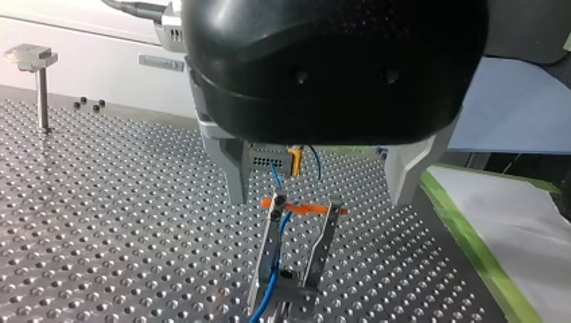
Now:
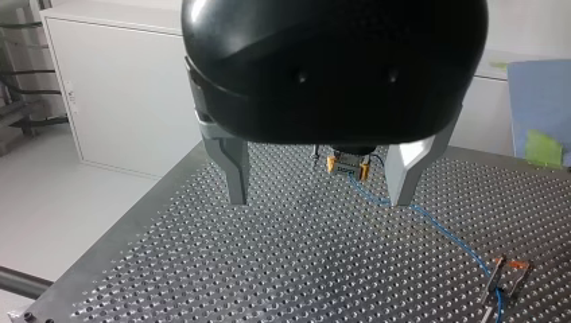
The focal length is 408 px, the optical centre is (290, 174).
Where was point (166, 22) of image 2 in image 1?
out of view
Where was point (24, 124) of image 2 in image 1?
out of view
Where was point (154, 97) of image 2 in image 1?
out of view
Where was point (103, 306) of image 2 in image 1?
out of view
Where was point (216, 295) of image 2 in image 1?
out of view
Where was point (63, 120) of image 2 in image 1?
out of view
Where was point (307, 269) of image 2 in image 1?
out of view
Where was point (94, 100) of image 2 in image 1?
out of view
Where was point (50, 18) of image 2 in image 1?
out of view
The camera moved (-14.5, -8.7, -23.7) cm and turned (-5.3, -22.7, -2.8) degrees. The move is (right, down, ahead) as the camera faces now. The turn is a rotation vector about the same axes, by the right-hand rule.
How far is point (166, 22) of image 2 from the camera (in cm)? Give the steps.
Match in image 1: out of view, so can't triangulate
Depth ≈ 160.9 cm
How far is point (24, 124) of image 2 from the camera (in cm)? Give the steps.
Match in image 1: out of view, so can't triangulate
Depth ≈ 230.3 cm
